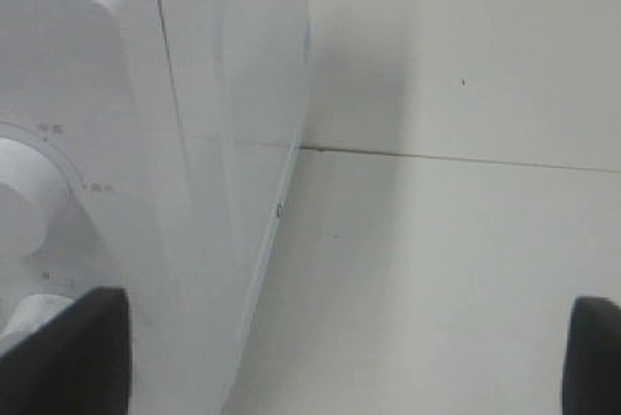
lateral delta fingertips to the timer knob located at x=0, y=196
Use a full sentence.
Answer: I need to move sideways to line up with the timer knob located at x=0, y=196, and the move is 106 mm left.
How far back from the lens is the timer knob located at x=0, y=196? Use a full sentence.
Answer: The estimated depth of the timer knob located at x=0, y=196 from the camera is 236 mm.
